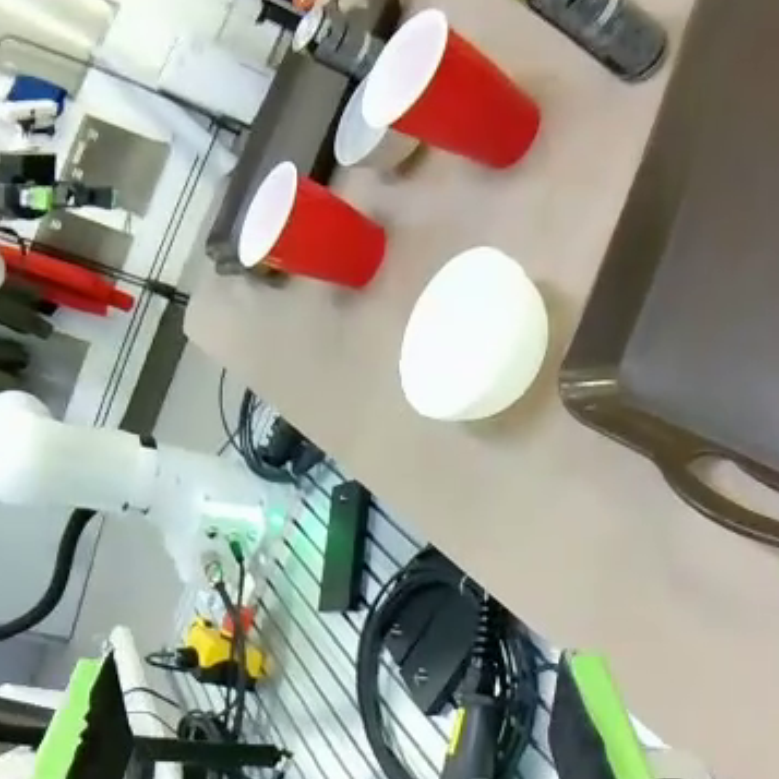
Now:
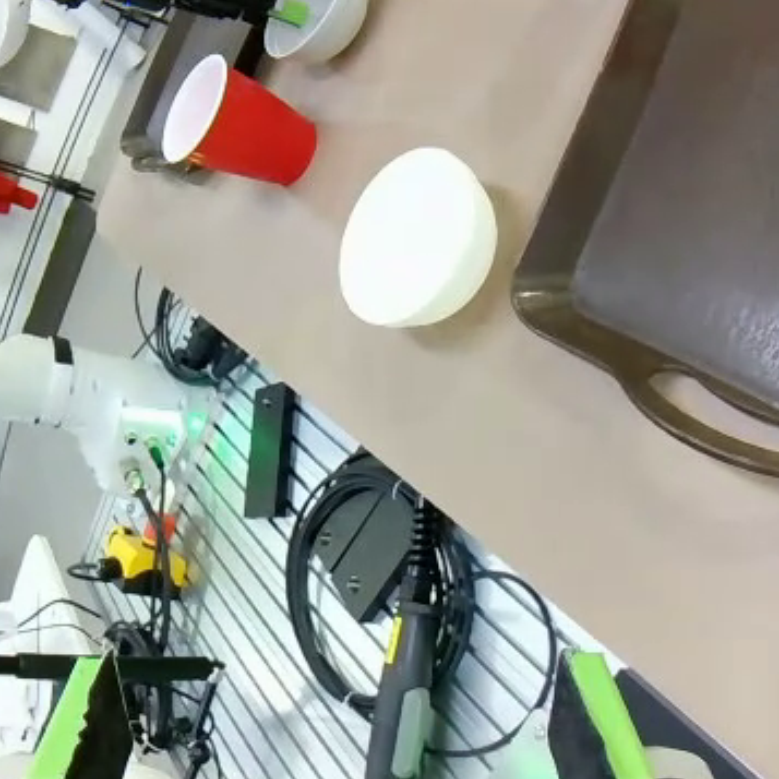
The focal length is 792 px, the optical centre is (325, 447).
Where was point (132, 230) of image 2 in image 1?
[216, 331]
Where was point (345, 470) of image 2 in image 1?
[416, 564]
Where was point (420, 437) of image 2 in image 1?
[477, 528]
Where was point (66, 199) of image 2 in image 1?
[162, 302]
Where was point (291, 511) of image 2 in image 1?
[363, 605]
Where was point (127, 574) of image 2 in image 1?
[204, 664]
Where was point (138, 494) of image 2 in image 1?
[218, 587]
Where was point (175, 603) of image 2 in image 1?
[250, 694]
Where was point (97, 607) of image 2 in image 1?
[174, 696]
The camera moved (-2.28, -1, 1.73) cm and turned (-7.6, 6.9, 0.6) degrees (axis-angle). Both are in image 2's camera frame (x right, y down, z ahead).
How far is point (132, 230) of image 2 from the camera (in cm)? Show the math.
Match in image 1: (216, 331)
Lens distortion: too large to triangulate
Estimated depth ≈ 96.1 cm
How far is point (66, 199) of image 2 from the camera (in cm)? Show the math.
Match in image 1: (162, 302)
Lens distortion: too large to triangulate
Estimated depth ≈ 392.3 cm
